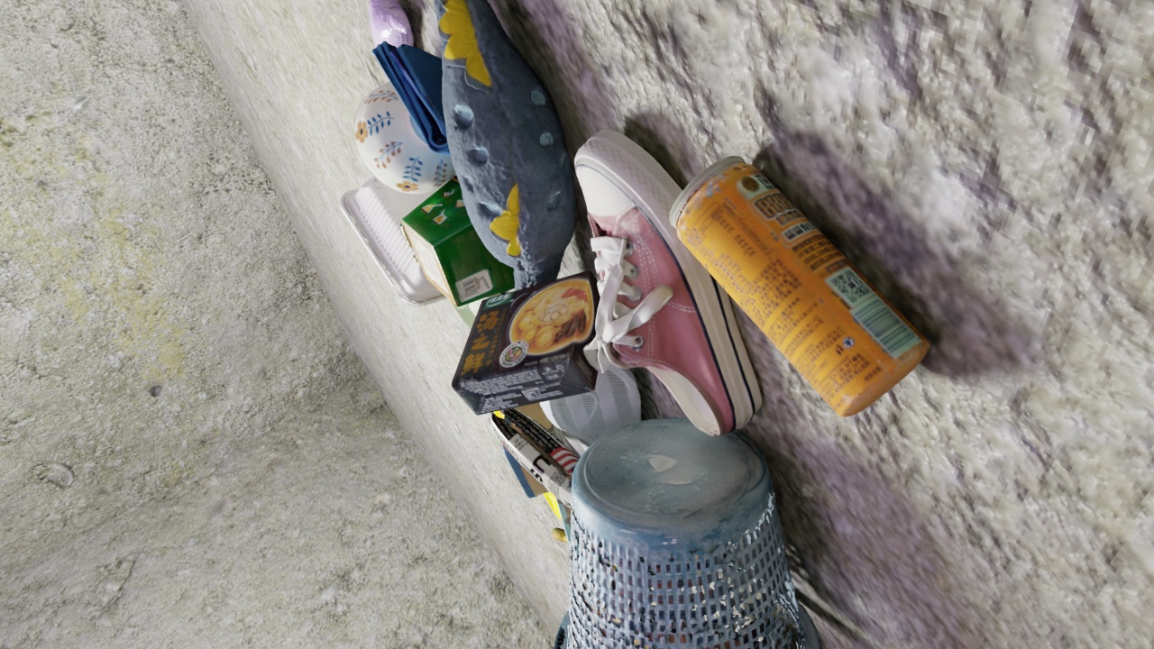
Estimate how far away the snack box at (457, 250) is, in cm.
84.6
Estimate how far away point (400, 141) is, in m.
0.779
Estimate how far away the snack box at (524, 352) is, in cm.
69.4
